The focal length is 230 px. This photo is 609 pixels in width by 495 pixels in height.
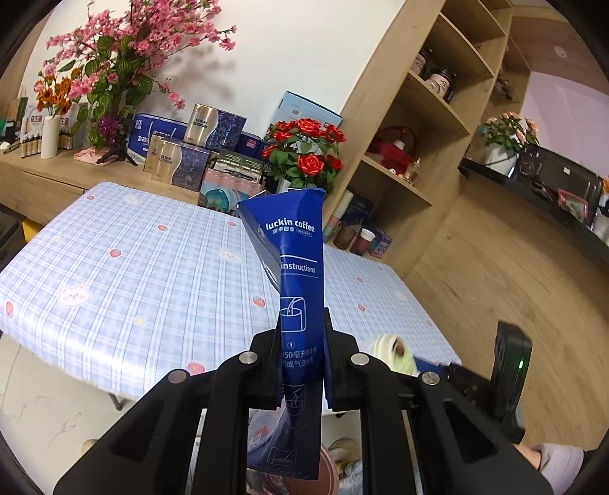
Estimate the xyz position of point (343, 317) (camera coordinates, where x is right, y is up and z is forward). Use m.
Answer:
(0.098, -0.157, 0.550)

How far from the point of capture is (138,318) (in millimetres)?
295

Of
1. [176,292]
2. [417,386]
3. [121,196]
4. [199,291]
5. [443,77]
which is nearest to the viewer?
[417,386]

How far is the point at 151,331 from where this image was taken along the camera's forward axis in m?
0.292

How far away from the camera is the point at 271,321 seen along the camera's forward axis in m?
0.439

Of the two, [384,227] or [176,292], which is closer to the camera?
[176,292]

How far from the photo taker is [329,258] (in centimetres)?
79.8

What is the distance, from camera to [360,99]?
2.631ft

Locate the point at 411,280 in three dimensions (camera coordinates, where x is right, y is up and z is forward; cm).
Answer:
(52.9, -13.1, 104.8)

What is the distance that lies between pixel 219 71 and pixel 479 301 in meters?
1.423

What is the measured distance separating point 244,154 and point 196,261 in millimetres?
584

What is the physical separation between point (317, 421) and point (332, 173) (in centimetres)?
78.1

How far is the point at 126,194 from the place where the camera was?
21.46 inches

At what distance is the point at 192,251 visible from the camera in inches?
19.61

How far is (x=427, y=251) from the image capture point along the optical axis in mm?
1003

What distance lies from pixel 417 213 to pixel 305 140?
613 mm

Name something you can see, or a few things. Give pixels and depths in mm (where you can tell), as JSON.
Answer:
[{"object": "rose pot", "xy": [305, 152], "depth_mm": 654}, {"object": "yogurt cup", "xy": [394, 352], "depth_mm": 232}, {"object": "flattened blue luckin coffee box", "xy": [297, 274], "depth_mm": 88}, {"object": "blue checked cloth", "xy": [152, 274], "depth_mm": 383}, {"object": "wooden sideboard", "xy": [46, 171]}]

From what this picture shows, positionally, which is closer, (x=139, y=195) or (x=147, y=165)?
(x=139, y=195)
